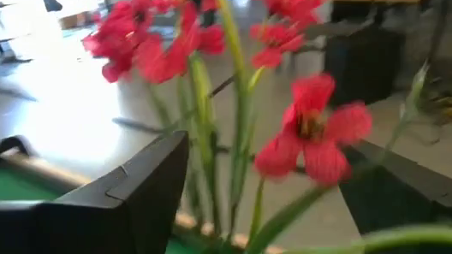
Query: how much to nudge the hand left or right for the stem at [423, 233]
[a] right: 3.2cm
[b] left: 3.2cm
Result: a
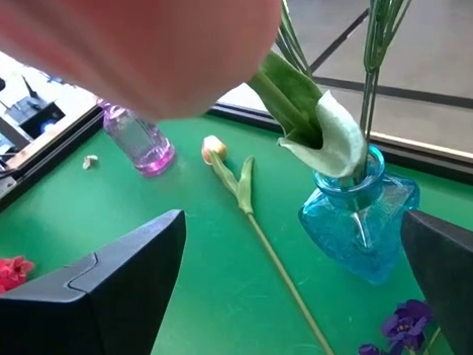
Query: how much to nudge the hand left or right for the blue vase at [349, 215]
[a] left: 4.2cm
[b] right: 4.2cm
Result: b
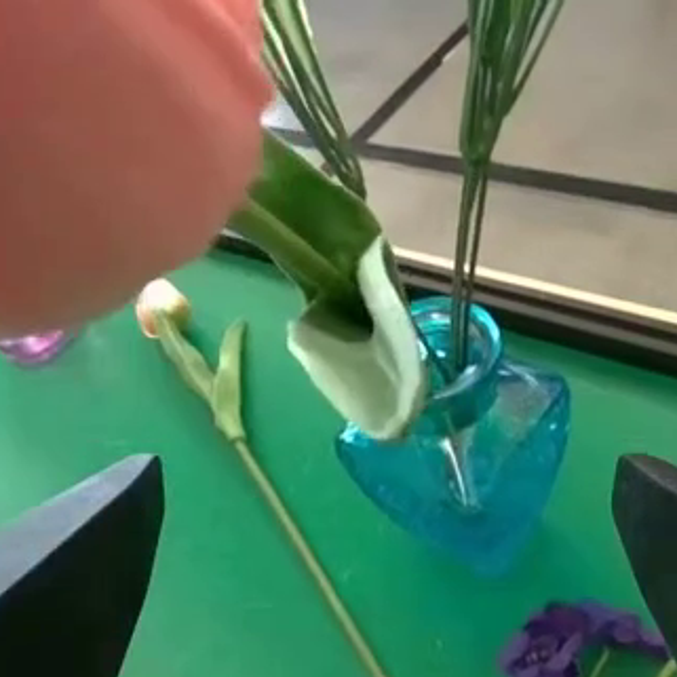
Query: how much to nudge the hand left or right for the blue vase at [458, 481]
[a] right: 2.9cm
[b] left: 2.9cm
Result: a
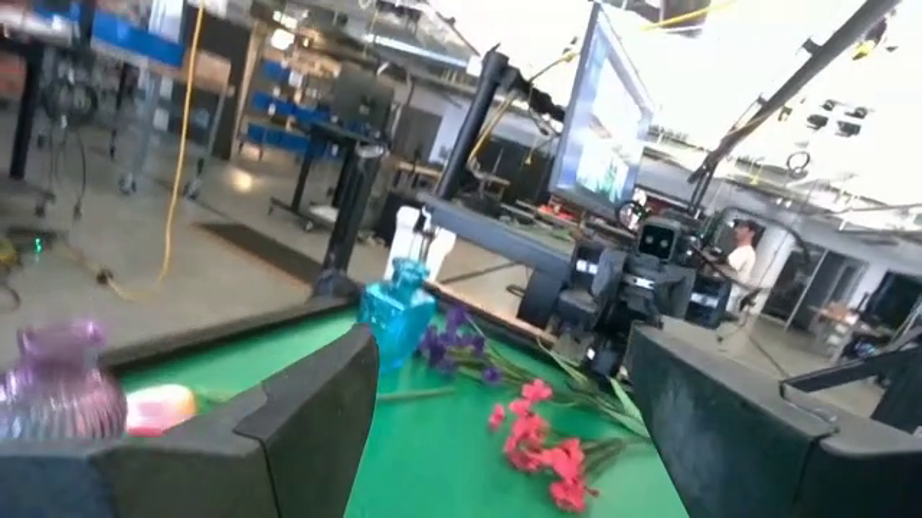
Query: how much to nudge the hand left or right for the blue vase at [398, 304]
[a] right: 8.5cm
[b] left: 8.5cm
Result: b
